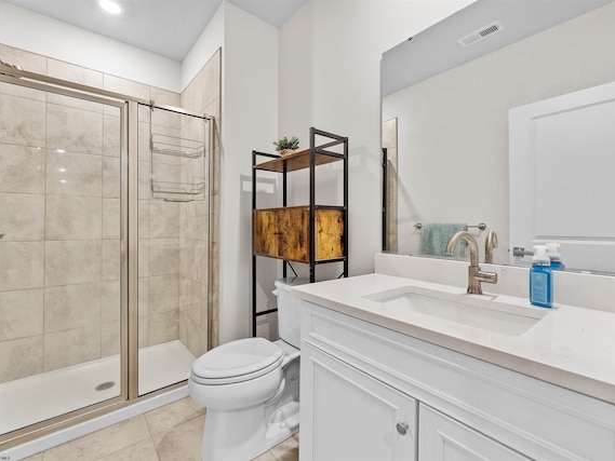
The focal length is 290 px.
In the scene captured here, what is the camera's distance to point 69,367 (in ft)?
6.12

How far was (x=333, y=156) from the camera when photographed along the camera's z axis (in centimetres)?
148

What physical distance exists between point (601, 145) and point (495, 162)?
0.27m

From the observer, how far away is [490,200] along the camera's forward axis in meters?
1.04

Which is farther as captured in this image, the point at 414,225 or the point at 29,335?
the point at 29,335

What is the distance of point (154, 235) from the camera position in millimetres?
2077

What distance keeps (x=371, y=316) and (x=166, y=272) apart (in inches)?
74.4

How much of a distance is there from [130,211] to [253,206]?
73cm

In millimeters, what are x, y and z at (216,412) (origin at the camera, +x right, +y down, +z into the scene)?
(-400, 805, 1281)

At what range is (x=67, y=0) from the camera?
1827mm

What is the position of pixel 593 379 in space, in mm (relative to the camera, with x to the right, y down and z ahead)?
(438, 228, 441)

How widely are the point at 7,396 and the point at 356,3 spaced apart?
282cm

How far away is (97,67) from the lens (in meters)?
2.17

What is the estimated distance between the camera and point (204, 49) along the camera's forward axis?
2.11 m

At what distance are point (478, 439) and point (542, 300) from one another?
45 centimetres

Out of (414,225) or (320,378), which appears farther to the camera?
(414,225)

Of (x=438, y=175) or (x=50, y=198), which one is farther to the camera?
(x=50, y=198)

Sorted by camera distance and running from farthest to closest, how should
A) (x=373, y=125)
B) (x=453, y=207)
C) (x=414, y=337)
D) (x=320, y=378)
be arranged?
(x=373, y=125) → (x=453, y=207) → (x=320, y=378) → (x=414, y=337)

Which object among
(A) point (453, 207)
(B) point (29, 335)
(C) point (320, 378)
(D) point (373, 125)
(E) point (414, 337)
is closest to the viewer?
(E) point (414, 337)

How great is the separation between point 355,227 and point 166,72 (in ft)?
7.06

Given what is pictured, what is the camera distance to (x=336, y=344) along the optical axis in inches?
35.7

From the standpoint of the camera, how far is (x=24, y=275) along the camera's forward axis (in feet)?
5.60

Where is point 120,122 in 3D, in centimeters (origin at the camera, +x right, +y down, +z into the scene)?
(-112, -65, 174)
